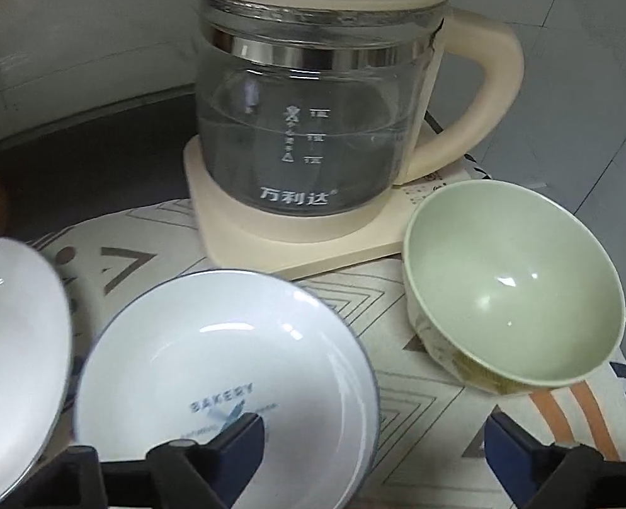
### Which is the more distant of the spot at <407, 143> and the spot at <466, 63>?
spot at <466, 63>

